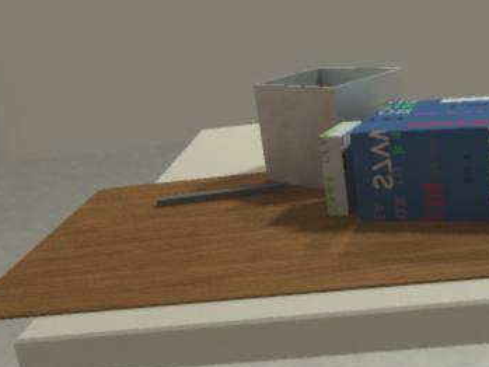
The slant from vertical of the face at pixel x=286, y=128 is 0°.
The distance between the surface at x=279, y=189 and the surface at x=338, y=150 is 11.2 cm.
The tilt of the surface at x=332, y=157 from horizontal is 90°.
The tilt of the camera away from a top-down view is 74°.
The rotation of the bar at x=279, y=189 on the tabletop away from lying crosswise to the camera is 4°.
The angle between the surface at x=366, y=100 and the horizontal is 90°.
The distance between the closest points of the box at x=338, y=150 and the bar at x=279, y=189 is 6.7 cm.
